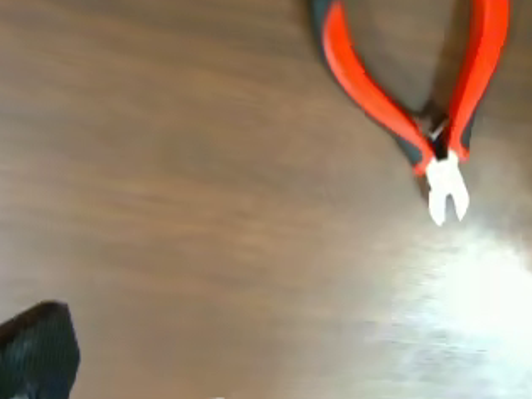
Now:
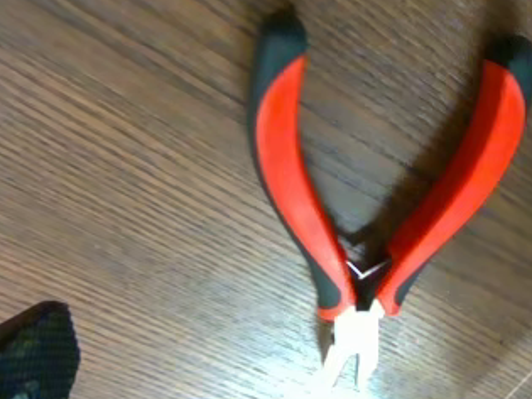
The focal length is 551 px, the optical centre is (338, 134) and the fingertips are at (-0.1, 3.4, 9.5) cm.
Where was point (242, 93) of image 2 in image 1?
[311, 42]
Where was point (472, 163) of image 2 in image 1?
[480, 33]
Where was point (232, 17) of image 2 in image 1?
out of view
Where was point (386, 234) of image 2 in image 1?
[442, 104]
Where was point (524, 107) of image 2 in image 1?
out of view
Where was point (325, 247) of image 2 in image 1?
[402, 126]
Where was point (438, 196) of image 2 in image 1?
[467, 65]
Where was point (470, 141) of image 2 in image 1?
[474, 22]
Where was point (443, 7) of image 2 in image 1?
out of view
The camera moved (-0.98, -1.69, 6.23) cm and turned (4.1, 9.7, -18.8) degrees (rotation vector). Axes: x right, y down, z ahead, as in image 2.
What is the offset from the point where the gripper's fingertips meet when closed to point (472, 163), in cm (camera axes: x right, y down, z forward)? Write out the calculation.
Match in image 1: (480, 33)
Lens distortion: small
With the camera's turn undone = (480, 33) rotated by (-4.1, -9.7, 18.8) degrees = (402, 109)
Shift in x = 402 - 472 = -70 px
Pixels from centre = 402 - 338 = 64 px
Depth = (focal length * move right - pixels from centre * move ahead) / shift = (551 * (-0.98) - 64 * 6.23) / (-70) = (-539.98 - 398.72) / (-70) = -938.7 / (-70) = 13.4 cm
Right of the camera = (x - centre x) * depth / focal length = (472 - 338) * 13.4 / 551 = 3.3 cm
Down from the camera = (y - centre y) * depth / focal length = (163 - 134) * 13.4 / 551 = 0.7 cm
Offset = (right, down, depth) - fingertips = (3.3, 0.7, 13.4) - (-0.1, 3.4, 9.5) = (3.4, -2.7, 3.9) cm
Would the fingertips close on that exact spot? no
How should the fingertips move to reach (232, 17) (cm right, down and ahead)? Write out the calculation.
Match in image 1: out of view, so can't triangulate
Estimated depth ~ 12.5 cm
Right of the camera = (x - centre x) * depth / focal length = (232 - 338) * 12.5 / 551 = -2.4 cm
Down from the camera = (y - centre y) * depth / focal length = (17 - 134) * 12.5 / 551 = -2.7 cm
Offset = (right, down, depth) - fingertips = (-2.4, -2.7, 12.5) - (-0.1, 3.4, 9.5) = (-2.3, -6.1, 3.0) cm
Would the fingertips close on that exact spot? no
